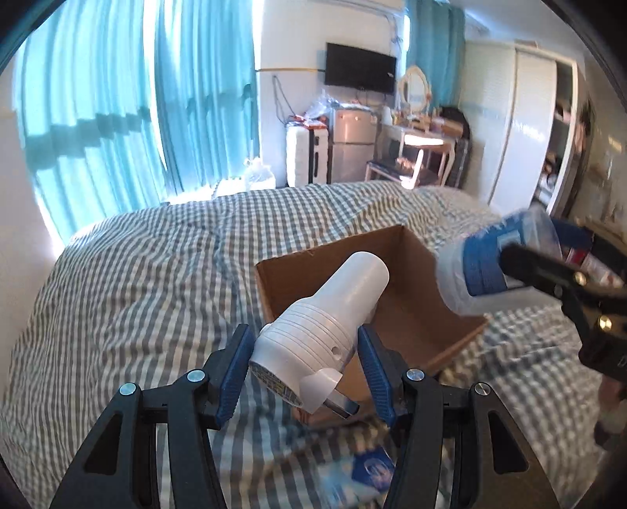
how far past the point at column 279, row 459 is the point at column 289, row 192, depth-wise Something like 17.2 inches.
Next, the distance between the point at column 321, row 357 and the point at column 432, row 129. About 102.5 inches, straight-line.
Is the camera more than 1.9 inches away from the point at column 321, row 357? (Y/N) Y
